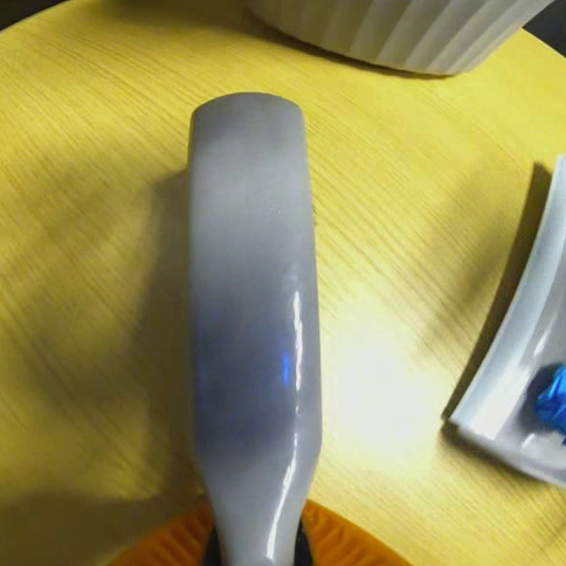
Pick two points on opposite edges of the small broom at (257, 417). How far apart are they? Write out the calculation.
Real size: about 3.4 cm
Edges: (191, 419), (321, 416)
Size in pixels = sqrt((321 - 191)^2 + (419 - 416)^2) = 130 px
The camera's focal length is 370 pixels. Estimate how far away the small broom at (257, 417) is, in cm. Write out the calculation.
Distance = focal length * real size / size in pixels = 370 * 3.4 / 130 = 9.7 cm
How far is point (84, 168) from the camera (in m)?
0.151
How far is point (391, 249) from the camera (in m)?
0.167
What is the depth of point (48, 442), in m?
0.151
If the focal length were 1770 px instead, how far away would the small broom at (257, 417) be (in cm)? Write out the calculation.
Distance = focal length * real size / size in pixels = 1770 * 3.4 / 130 = 46.3 cm
